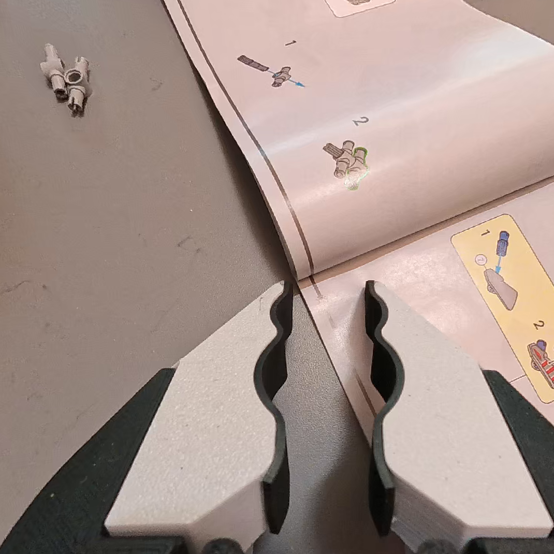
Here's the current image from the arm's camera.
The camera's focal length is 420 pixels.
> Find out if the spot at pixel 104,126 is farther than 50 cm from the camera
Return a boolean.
False
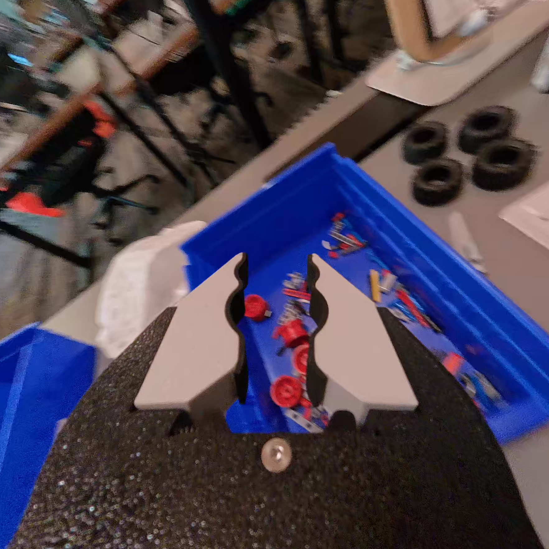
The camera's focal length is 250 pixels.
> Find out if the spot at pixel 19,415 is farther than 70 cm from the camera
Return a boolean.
False
